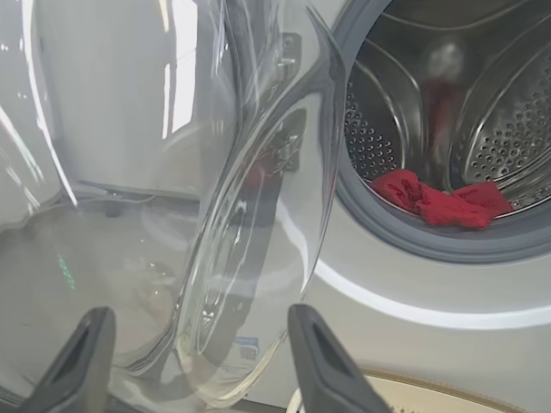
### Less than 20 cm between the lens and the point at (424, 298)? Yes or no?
no

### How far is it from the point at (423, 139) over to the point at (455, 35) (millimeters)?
Just about 161 mm.

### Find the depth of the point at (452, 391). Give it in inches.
Roughly 20.7 in from the viewpoint.

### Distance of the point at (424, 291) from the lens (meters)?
It's about 0.518 m away.

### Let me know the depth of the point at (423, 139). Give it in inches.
31.4 in or so.

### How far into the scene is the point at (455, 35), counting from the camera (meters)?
About 0.712 m from the camera.

